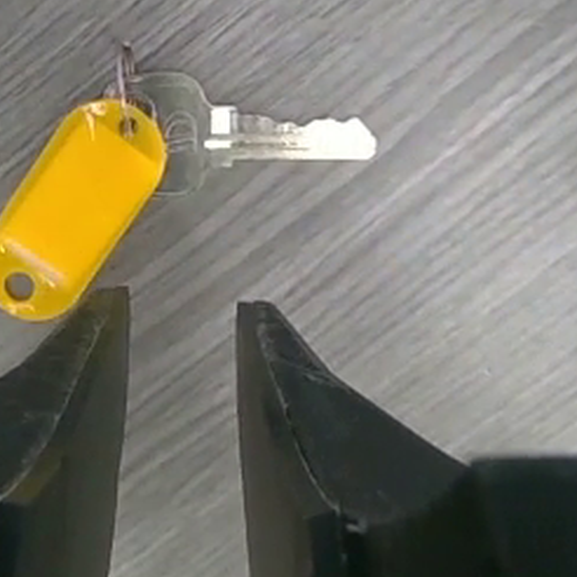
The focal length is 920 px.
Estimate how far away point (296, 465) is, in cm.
8.2
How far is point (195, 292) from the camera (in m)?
0.183
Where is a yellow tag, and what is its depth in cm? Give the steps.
Pixel: (92, 179)
Edges: (5, 307), (138, 111)
Size in the image = √((138 − 5)² + (307 − 111)²) = 237 px
Real size ≈ 4.7 cm
Distance = focal length × real size ÷ size in the image = 920 × 4.7 ÷ 237 = 18.2 cm
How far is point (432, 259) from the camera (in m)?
0.181
